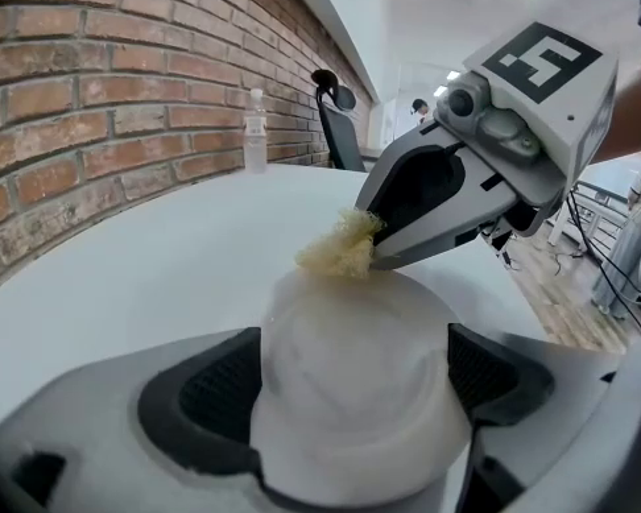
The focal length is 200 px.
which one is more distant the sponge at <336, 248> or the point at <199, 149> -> the point at <199, 149>
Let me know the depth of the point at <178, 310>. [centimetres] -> 15.0 cm
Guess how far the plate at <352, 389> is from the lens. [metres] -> 0.099 m
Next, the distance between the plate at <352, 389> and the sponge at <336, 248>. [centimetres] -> 8.3 cm
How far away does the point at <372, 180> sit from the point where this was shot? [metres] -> 0.141 m
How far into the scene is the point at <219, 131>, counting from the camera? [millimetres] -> 455 mm
